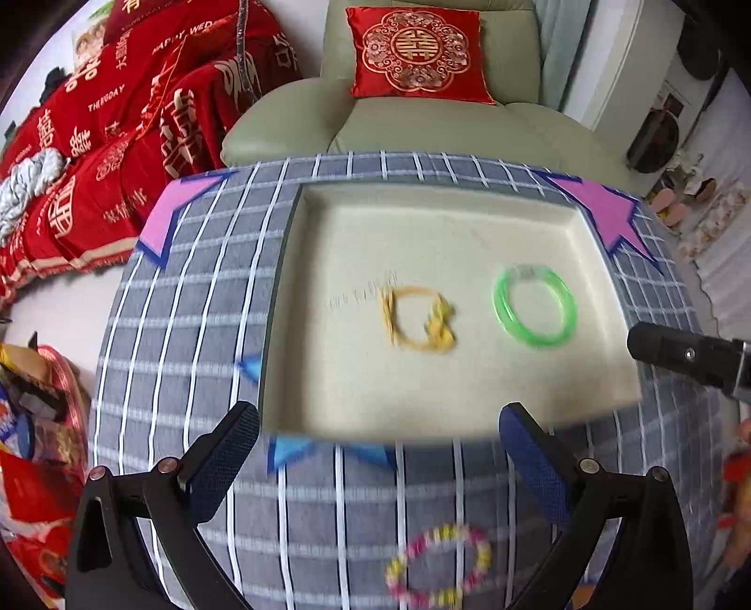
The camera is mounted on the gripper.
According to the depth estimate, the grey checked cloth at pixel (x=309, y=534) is 148 mm from the camera.
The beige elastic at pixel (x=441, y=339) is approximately 49 mm in width.
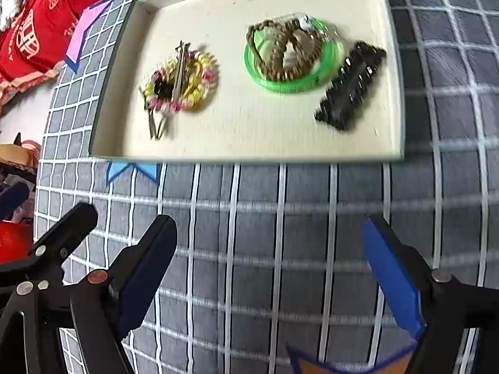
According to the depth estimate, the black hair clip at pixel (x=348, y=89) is 205 mm from the camera.
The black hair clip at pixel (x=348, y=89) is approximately 28 mm in width.
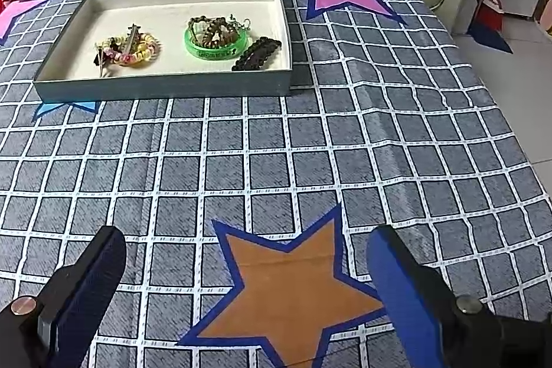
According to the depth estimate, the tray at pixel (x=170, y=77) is 357 mm from the camera.
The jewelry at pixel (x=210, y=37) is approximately 77 mm in width.
